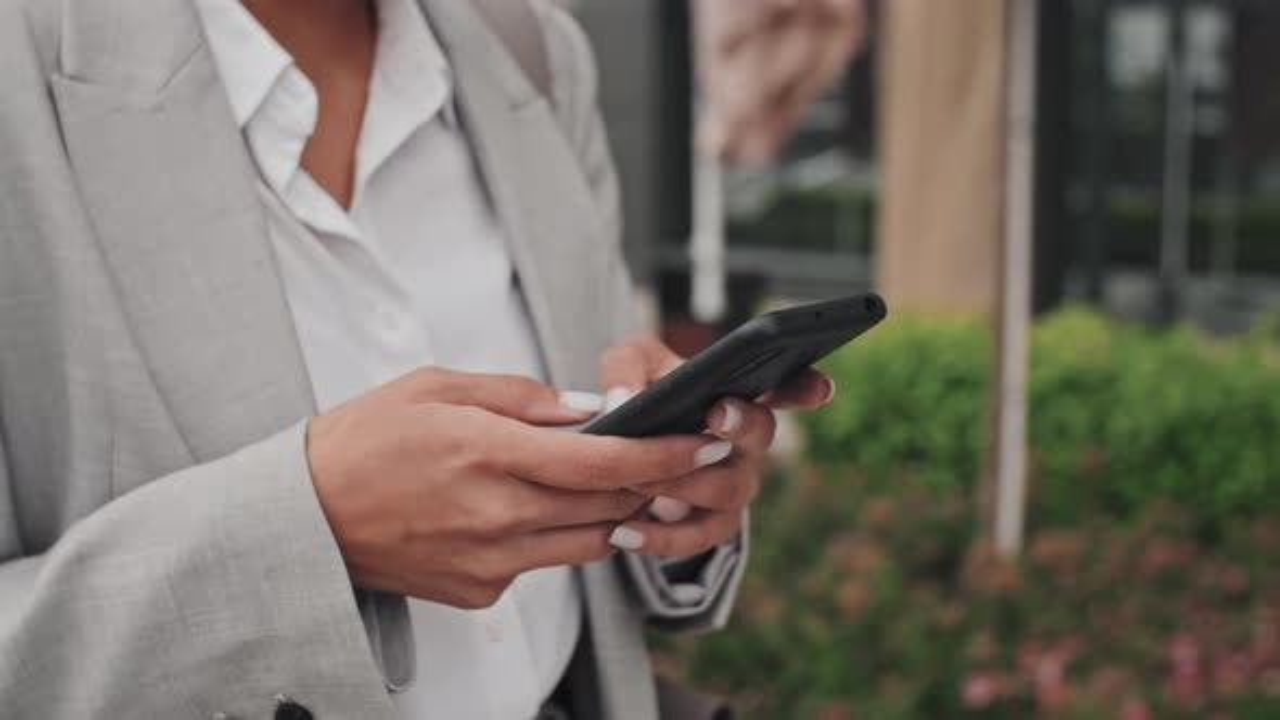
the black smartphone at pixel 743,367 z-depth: 43.4 in
